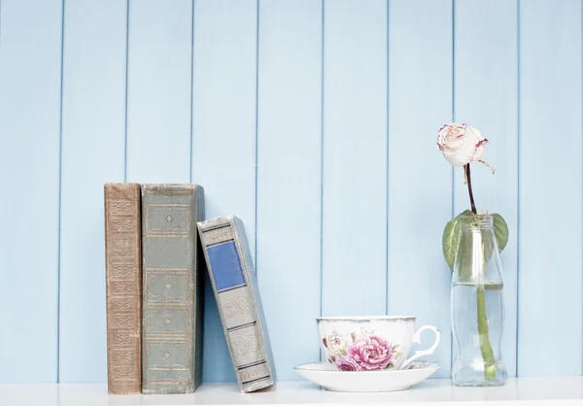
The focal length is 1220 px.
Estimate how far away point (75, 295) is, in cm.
134.8
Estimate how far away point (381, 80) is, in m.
1.39
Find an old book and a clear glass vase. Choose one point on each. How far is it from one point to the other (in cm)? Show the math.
Old book: at (123, 287), depth ≈ 123.3 cm
Clear glass vase: at (478, 305), depth ≈ 127.9 cm
Offset in the image plane ≈ 36.5 cm
Depth offset = 127.9 - 123.3 = 4.6 cm
Total distance = √(offset in the image plane² + depth offset²) = √(36.5² + 4.6²) = 36.8 cm
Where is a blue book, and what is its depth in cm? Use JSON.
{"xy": [238, 299], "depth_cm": 123.3}
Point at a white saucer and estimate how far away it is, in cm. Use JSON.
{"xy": [365, 377], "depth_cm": 120.6}
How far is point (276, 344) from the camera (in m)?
1.35
